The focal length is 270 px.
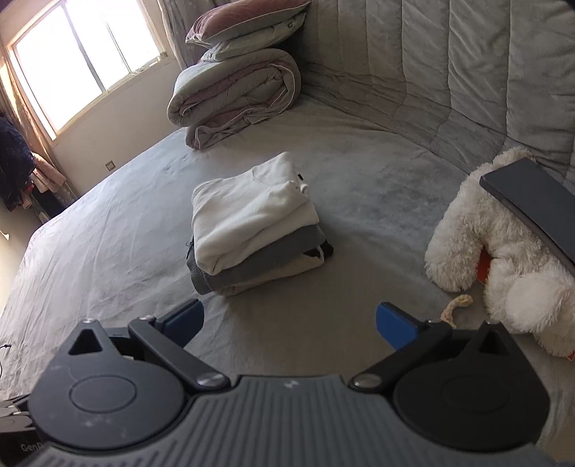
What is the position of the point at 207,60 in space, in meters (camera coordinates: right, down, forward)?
(-0.352, -0.760, 0.919)

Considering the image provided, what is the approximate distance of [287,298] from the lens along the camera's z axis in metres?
0.38

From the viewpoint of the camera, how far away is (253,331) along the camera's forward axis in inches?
14.32

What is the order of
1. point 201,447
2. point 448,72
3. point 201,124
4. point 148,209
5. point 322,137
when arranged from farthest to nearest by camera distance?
point 201,124
point 148,209
point 322,137
point 448,72
point 201,447

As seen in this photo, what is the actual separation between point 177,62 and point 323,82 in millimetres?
1783

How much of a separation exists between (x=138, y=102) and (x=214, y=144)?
169.7 centimetres

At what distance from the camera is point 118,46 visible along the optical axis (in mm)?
1568

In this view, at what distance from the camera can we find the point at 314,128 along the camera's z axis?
0.71m

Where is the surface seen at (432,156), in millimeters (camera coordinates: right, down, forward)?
(278, -160, 452)

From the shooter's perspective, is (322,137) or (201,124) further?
(201,124)

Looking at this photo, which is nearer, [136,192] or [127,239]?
[127,239]

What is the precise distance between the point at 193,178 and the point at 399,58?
26.27 inches

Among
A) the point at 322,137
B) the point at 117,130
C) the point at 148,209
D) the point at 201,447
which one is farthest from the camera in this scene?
the point at 117,130

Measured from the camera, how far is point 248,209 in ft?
1.12

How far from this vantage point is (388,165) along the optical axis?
1.614ft

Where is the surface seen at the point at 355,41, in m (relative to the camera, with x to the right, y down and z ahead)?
(0.184, -0.554, 0.586)

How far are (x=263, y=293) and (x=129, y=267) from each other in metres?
0.40

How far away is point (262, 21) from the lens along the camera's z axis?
69.9 cm

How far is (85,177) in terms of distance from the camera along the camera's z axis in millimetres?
2011

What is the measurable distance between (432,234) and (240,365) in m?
0.34

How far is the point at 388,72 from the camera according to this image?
1.758 feet

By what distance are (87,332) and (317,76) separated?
3.304 ft

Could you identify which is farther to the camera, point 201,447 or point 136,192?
point 136,192
